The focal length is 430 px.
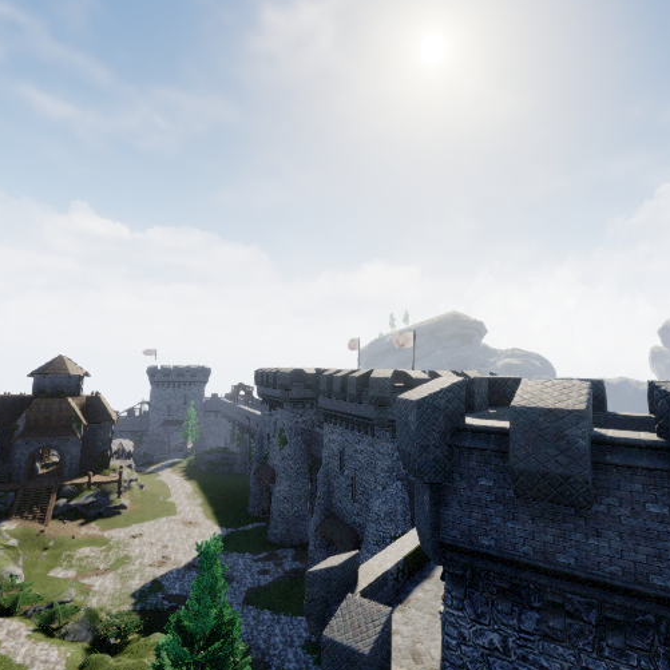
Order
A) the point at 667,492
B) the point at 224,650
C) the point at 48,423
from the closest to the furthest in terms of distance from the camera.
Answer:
the point at 667,492, the point at 224,650, the point at 48,423

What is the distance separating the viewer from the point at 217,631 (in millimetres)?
15531

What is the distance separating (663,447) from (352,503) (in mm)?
26036

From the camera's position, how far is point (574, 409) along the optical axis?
25.2 feet

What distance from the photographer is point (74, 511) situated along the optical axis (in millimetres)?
46994

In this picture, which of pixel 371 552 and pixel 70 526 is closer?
pixel 371 552

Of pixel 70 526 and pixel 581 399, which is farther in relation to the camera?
pixel 70 526

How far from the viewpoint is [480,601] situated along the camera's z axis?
9344mm

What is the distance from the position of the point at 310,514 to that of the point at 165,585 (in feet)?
51.0

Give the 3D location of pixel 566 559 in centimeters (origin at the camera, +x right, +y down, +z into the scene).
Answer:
(444, 431, 802)

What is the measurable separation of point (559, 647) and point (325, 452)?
2792cm

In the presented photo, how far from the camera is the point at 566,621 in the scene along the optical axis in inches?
329

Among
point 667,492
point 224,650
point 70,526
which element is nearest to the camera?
point 667,492

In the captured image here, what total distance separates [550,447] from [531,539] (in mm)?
2043

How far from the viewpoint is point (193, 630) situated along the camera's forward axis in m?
14.8

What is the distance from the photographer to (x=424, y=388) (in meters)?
10.3

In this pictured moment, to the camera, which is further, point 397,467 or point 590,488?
point 397,467

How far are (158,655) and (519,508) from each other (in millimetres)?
13851

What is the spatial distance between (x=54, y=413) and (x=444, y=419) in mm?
54169

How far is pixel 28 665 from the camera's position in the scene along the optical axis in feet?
74.7

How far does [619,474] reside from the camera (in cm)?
761

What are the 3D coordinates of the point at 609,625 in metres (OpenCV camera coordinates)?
(5.15, 5.45, 7.84)

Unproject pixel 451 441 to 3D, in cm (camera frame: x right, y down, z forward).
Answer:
(261, 240, 942)
